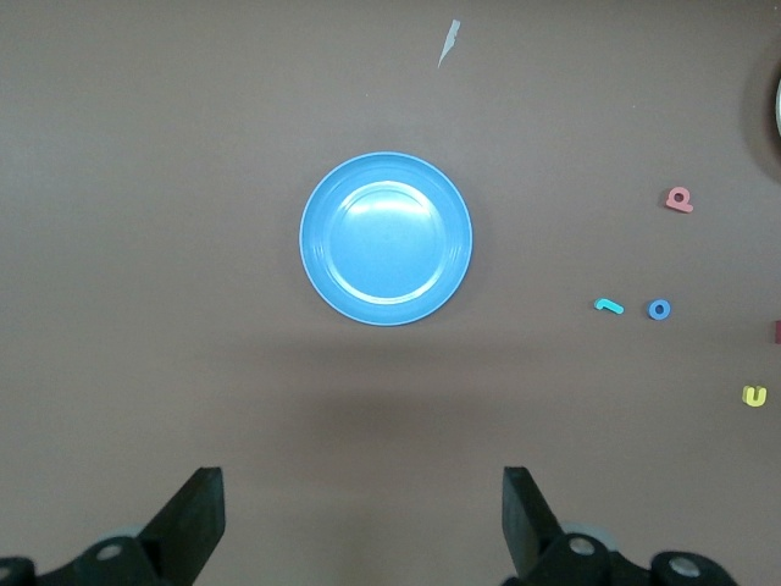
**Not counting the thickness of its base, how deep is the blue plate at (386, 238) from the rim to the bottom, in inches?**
0.7 inches

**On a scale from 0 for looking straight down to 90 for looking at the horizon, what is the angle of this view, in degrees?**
6°

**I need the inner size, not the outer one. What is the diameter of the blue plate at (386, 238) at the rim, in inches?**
7.3 inches

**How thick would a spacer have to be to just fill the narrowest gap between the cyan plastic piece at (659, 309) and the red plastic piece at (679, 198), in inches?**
4.1 inches

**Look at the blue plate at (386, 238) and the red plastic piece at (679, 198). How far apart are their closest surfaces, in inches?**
9.0 inches

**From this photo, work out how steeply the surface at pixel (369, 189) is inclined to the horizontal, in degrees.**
6°

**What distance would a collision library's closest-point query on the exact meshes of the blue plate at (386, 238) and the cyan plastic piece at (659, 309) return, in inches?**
8.9 inches

